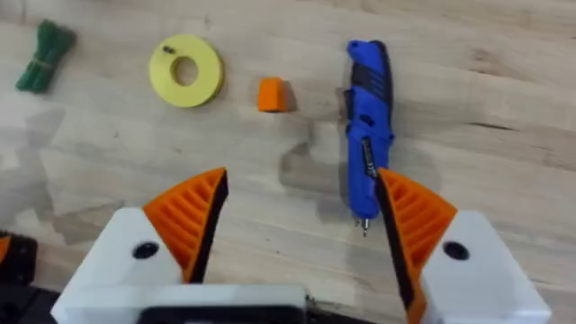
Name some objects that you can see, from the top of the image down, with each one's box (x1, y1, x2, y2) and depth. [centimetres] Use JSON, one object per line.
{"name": "green wire bundle", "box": [16, 20, 76, 94], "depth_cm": 41.2}
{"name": "yellow tape roll", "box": [148, 34, 223, 108], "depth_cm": 40.7}
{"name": "blue electric screwdriver", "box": [345, 40, 394, 237], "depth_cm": 37.0}
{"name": "orange block", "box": [257, 77, 285, 112], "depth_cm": 33.7}

